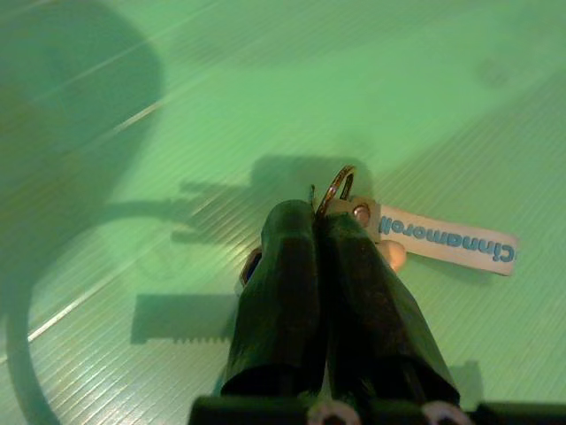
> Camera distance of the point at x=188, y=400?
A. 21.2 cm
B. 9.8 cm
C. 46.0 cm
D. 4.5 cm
B. 9.8 cm
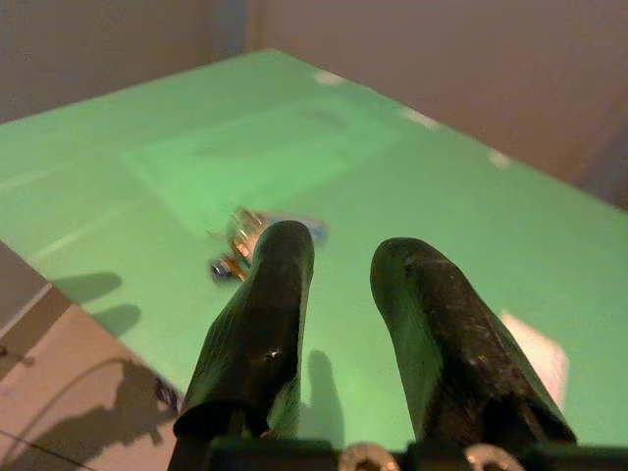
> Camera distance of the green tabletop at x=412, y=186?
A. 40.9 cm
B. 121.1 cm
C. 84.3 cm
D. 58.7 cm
A. 40.9 cm
